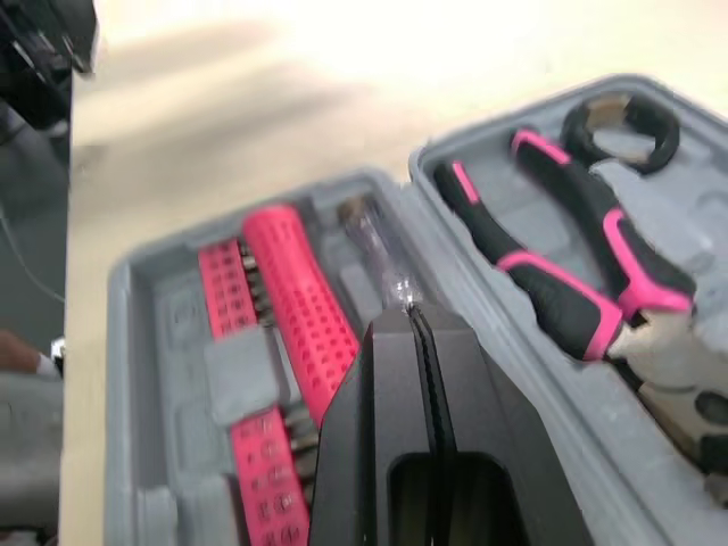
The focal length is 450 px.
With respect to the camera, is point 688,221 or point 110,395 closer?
point 110,395

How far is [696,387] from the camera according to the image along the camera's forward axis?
0.404ft

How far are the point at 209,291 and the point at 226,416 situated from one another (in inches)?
2.06

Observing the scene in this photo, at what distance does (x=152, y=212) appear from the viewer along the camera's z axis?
0.770 feet

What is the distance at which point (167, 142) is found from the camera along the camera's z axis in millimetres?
274

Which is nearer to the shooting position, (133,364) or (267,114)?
(133,364)

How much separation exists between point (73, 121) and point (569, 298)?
0.33 metres

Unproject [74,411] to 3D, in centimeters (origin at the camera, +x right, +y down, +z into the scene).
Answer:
(-10.4, 4.8, 15.7)

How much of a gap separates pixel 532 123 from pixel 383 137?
0.272ft

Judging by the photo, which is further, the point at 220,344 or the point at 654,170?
the point at 654,170

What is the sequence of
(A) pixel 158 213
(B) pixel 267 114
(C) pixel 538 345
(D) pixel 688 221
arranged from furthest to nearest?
1. (B) pixel 267 114
2. (A) pixel 158 213
3. (D) pixel 688 221
4. (C) pixel 538 345

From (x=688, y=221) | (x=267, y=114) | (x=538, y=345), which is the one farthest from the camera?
(x=267, y=114)

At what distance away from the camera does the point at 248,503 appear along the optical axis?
12.0 centimetres

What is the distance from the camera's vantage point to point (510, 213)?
18.6cm

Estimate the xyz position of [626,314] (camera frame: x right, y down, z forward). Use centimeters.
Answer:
(8.3, 1.2, 13.8)

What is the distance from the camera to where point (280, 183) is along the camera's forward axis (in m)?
0.23

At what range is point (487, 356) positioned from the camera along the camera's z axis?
71mm

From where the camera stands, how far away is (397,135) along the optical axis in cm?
24.7

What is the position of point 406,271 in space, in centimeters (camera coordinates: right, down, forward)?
(1.6, -0.2, 16.8)

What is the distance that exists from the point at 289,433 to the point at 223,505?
2.7cm

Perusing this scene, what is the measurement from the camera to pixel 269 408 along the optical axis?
0.14 m

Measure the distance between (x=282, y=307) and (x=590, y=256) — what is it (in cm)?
11.6
